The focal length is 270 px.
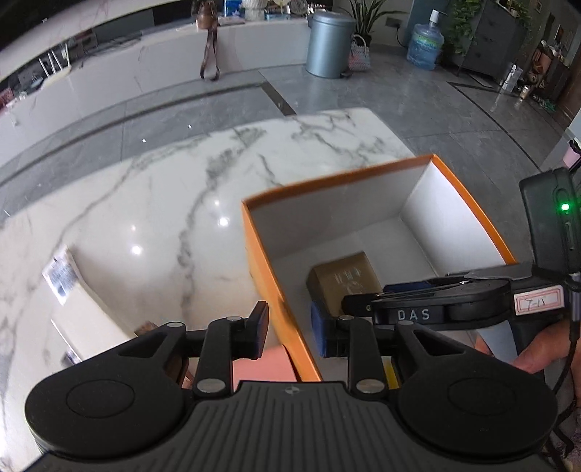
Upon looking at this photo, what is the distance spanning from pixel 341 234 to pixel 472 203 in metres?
0.148

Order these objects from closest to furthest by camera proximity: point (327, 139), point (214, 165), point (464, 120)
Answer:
point (214, 165) → point (327, 139) → point (464, 120)

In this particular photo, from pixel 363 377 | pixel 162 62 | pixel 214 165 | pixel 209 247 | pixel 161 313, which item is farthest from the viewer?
pixel 162 62

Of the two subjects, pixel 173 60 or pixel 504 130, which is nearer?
pixel 173 60

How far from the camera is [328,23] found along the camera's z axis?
1024mm

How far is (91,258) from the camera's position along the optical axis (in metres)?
0.256

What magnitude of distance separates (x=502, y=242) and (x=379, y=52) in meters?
2.191

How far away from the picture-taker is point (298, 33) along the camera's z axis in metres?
1.189

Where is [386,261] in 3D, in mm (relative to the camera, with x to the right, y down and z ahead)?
(104, 21, 289)

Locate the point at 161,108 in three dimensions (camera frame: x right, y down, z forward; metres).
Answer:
(-0.639, -0.650, 1.073)

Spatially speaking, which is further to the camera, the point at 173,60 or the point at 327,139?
the point at 173,60

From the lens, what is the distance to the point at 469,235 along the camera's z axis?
0.249 metres

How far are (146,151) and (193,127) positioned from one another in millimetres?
216

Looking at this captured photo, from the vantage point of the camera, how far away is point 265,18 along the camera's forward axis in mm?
1112

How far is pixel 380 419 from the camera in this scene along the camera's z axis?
4.7cm

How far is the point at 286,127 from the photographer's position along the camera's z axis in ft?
1.296

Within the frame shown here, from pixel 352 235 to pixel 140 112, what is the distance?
4.195 feet

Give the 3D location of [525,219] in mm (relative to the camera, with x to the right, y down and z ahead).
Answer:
(1085, -113, 916)

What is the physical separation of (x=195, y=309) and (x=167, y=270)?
0.177 feet

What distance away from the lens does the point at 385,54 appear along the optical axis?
169.5 centimetres

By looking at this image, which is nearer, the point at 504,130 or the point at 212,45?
the point at 212,45

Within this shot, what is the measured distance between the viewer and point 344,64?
49.47 inches

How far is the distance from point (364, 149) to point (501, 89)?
10.074ft
